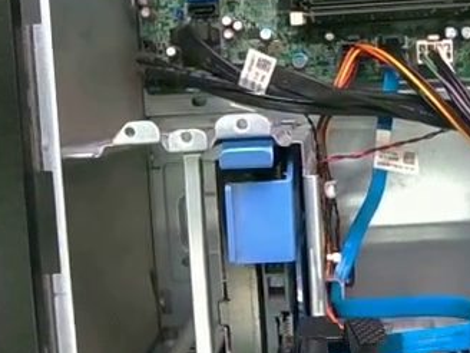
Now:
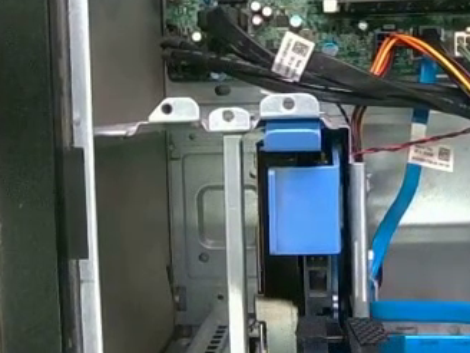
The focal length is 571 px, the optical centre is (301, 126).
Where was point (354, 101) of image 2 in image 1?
[319, 111]
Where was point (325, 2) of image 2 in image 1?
[292, 15]
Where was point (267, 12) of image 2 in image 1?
[238, 25]
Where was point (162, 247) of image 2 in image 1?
[145, 254]
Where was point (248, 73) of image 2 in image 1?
[217, 88]
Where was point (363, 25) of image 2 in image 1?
[329, 35]
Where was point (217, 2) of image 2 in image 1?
[190, 17]
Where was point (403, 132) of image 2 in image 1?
[370, 138]
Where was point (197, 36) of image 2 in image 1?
[171, 51]
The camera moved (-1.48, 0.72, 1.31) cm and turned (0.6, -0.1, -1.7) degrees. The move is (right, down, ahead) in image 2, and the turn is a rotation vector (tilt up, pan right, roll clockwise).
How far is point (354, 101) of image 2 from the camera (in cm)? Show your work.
Same point in image 1: (319, 111)
Lens distortion: small
Without the rotation = (319, 111) rotated by (-0.6, 0.1, 1.7) degrees = (320, 118)
Shift in x = 320 - 354 = -34 px
Pixels from centre = 320 - 301 = 19 px
Depth = (focal length × move right - pixels from centre × move ahead) / shift = (571 × (-1.48) - 19 × 1.31) / (-34) = (-845.08 - 24.89) / (-34) = -869.97 / (-34) = 25.6 cm
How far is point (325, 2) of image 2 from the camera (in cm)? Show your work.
Same point in image 1: (292, 15)
Lens distortion: small
Without the rotation = (292, 15) rotated by (-0.6, 0.1, 1.7) degrees = (296, 21)
Shift in x = 296 - 325 = -29 px
Pixels from centre = 296 - 301 = -5 px
Depth = (focal length × move right - pixels from centre × move ahead) / shift = (571 × (-1.48) - (-5) × 1.31) / (-29) = (-845.08 - (-6.55)) / (-29) = -838.53 / (-29) = 28.9 cm
